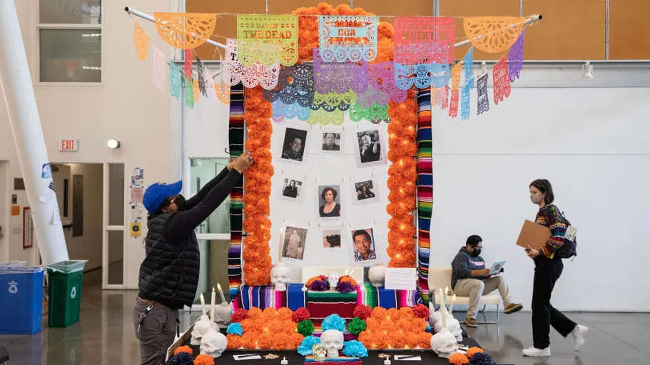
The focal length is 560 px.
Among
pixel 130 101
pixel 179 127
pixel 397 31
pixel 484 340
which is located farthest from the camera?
pixel 130 101

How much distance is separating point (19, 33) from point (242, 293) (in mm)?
4631

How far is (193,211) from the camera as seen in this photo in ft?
12.5

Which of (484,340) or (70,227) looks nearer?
(484,340)

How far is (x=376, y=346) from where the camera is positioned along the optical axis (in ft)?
13.7

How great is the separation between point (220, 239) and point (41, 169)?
8.42 feet

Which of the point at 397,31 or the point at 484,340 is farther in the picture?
the point at 484,340

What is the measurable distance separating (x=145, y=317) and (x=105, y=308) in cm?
516

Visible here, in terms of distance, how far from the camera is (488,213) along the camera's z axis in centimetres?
811

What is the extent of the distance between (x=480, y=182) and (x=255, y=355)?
510cm

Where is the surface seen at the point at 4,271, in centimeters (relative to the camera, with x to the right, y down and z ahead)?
(-394, 109, 684)

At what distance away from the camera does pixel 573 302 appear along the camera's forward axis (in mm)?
8078

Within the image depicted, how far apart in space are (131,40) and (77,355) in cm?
581

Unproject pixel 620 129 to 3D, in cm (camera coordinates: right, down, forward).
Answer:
(429, -77, 808)

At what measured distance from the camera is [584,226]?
8.07 meters

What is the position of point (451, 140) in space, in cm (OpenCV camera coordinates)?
(185, -62, 815)

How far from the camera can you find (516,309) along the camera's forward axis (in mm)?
7492

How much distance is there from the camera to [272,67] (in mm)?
4465

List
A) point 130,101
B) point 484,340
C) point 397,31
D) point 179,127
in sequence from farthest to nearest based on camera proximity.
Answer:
point 130,101 > point 179,127 > point 484,340 > point 397,31

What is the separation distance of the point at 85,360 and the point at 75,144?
16.3 feet

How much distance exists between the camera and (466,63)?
4.92m

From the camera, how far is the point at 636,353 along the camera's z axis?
6105 millimetres

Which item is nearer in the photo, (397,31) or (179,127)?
(397,31)
